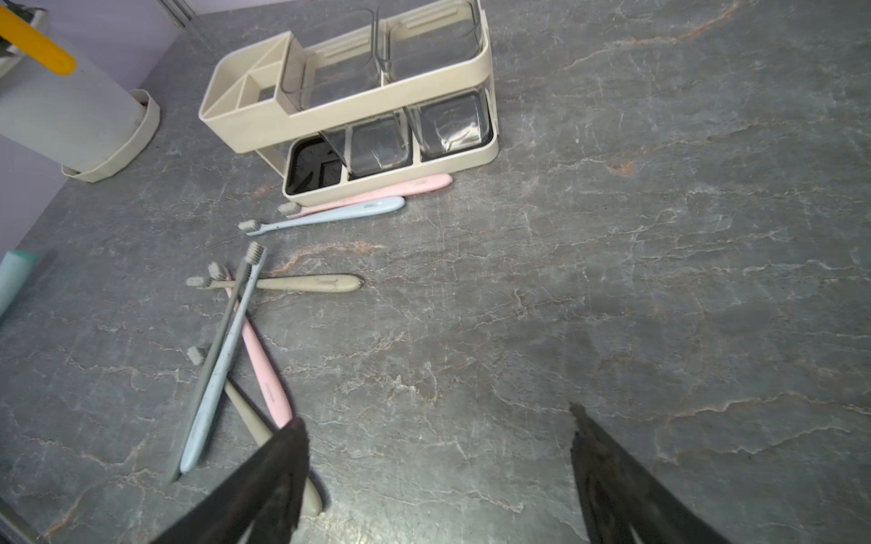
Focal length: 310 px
- Am I to the right of the holder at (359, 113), meaning I should slide left? (yes/no)
- yes
- Whether the loose brushes is to the gripper's right. (yes/no)
- no
- if the hand moves 30 cm straight ahead, does it still fall short of the holder
(yes/no)
- no
- If I want the jaws centered on the holder vertically in the wrist view, how far up or down do I go? Report lengths in centimeters. Tell me briefly.
- Estimate: 8.0 cm up.
